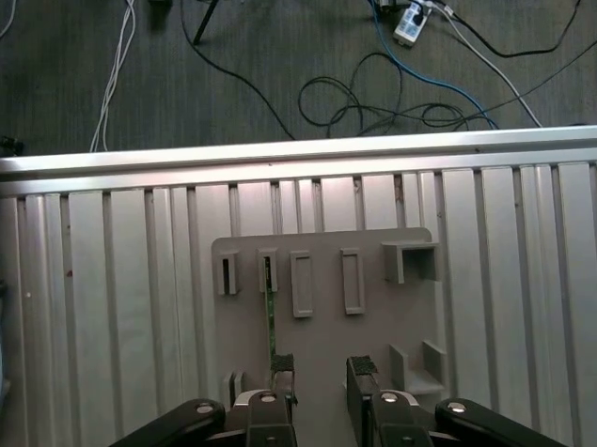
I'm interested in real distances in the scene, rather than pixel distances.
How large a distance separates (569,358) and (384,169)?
25.9cm

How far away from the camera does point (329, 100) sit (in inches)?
47.87

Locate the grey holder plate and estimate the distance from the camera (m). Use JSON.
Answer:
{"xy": [322, 246], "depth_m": 0.348}

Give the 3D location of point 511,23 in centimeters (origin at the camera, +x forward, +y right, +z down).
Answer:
(126.3, 72.5, -68.2)

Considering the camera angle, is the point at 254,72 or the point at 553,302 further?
the point at 254,72

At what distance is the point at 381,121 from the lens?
122.1cm

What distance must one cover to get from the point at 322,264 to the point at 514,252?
0.191 meters

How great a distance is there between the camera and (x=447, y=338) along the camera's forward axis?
0.356 m

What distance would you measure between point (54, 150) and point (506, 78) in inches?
58.85

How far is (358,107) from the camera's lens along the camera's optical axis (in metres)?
1.219

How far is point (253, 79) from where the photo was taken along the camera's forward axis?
3.966 ft

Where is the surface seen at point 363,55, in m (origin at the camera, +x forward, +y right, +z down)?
(1.227, 0.213, -0.552)

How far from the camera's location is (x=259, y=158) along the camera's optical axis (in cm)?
35.8

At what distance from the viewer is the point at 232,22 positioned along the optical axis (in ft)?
3.993

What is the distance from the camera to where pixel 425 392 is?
30.7 cm

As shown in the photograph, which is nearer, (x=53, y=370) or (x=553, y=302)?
(x=53, y=370)

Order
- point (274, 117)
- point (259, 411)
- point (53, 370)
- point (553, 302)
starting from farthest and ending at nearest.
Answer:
1. point (274, 117)
2. point (553, 302)
3. point (53, 370)
4. point (259, 411)

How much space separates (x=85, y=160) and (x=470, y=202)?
0.373m
